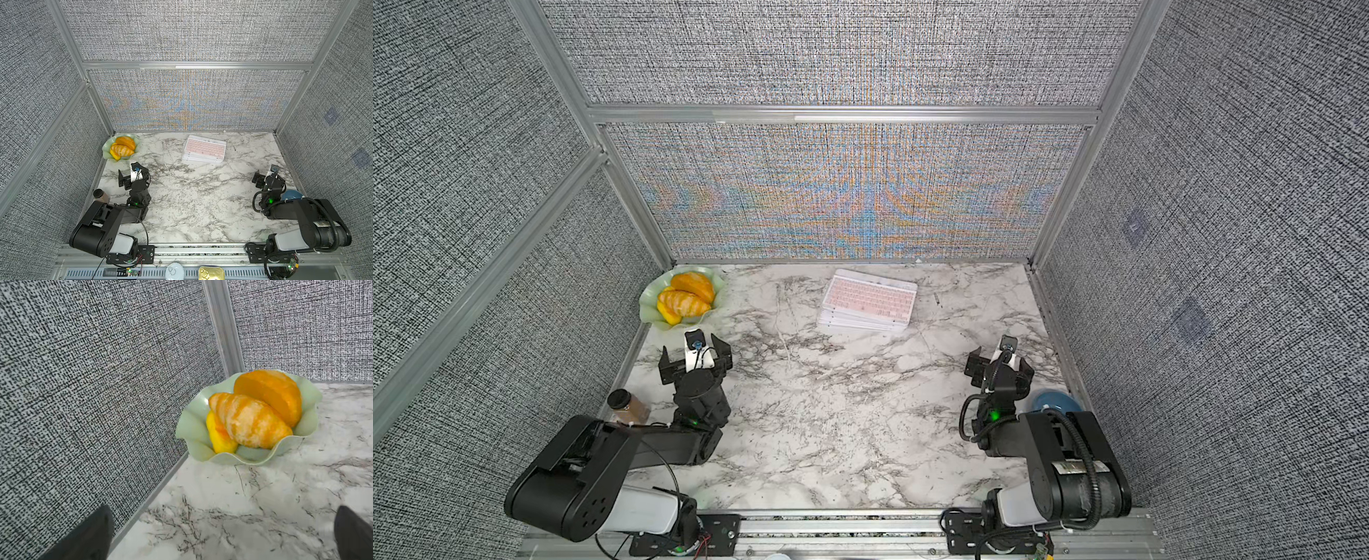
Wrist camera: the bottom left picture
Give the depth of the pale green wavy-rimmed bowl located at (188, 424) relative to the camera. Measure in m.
0.341
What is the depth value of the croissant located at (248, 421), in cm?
29.6
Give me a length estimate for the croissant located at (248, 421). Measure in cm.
11.6
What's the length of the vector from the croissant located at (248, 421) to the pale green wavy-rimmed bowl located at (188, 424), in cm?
9.6
